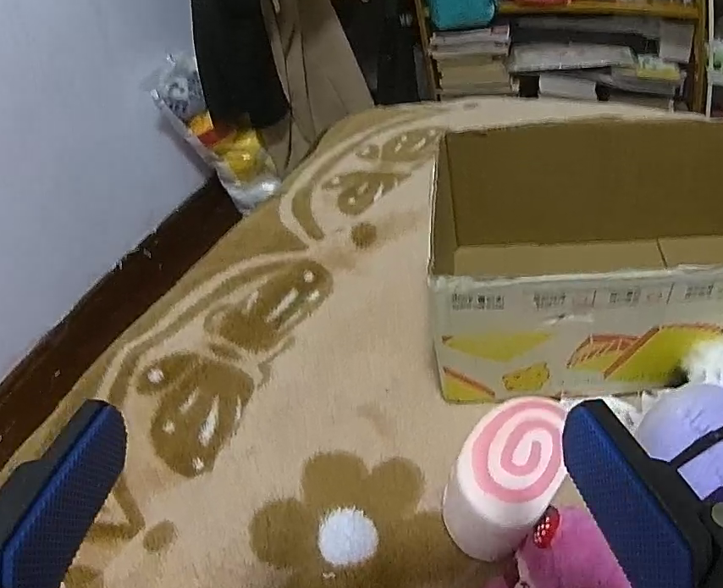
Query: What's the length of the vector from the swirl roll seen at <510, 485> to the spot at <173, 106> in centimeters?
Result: Straight line: 113.7 centimeters.
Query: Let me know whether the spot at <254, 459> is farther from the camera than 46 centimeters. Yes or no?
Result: No.
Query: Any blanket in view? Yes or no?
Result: Yes.
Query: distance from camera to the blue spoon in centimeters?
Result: I can't tell, because I don't see any blue spoon.
